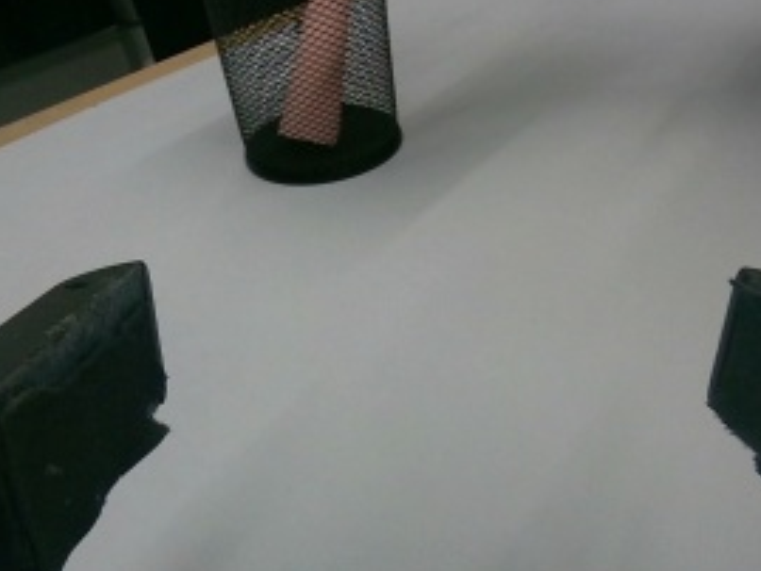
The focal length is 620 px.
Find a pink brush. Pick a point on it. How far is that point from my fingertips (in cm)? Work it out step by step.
Where the fingertips would meet: at (448, 327), depth ~ 11.2 cm
Pink brush: at (312, 117), depth ~ 28.6 cm
Forward = object depth - fingertip depth = 28.6 - 11.2 = 17.4 cm
Right of the fingertips ~ -4.7 cm
Down from the fingertips ~ -9.5 cm
Total distance = sqrt(forward**2 + right**2 + down**2) = sqrt(17.4**2 + (-4.7)**2 + (-9.5)**2) = 20.4 cm
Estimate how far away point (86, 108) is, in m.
0.46
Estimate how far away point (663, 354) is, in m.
0.19
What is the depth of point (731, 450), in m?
0.16
